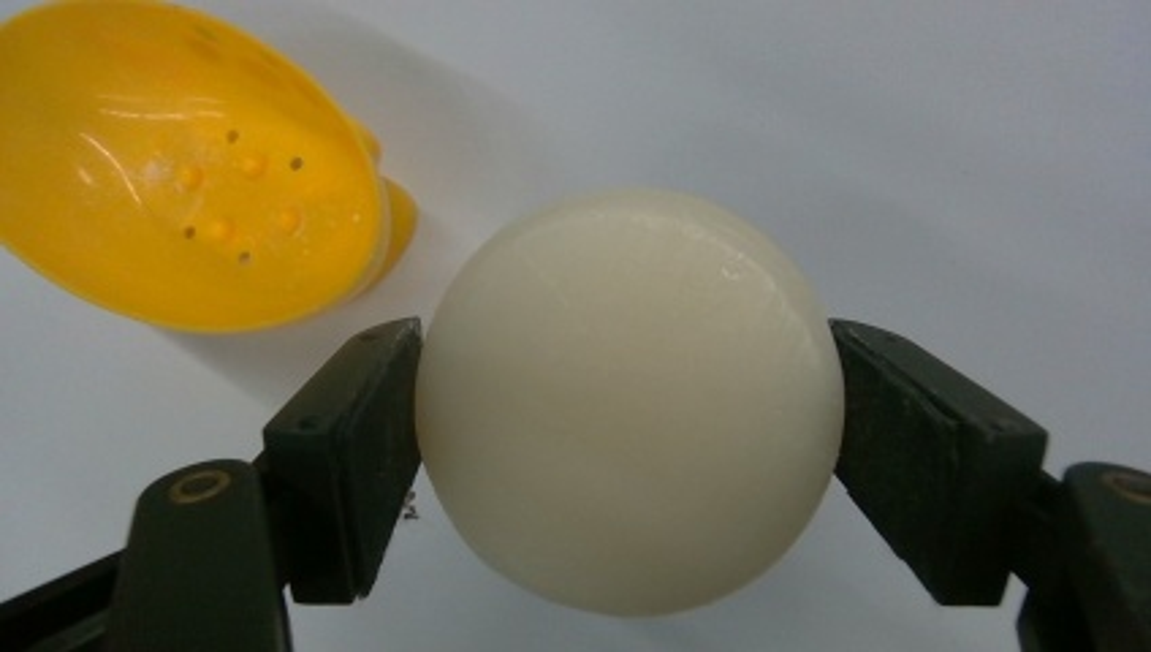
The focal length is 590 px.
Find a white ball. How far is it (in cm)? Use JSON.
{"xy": [628, 389], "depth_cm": 8.4}
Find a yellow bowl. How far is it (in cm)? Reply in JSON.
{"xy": [202, 207], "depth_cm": 17.6}
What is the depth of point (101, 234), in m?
0.168
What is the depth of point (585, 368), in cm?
8.4
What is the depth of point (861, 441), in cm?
8.4
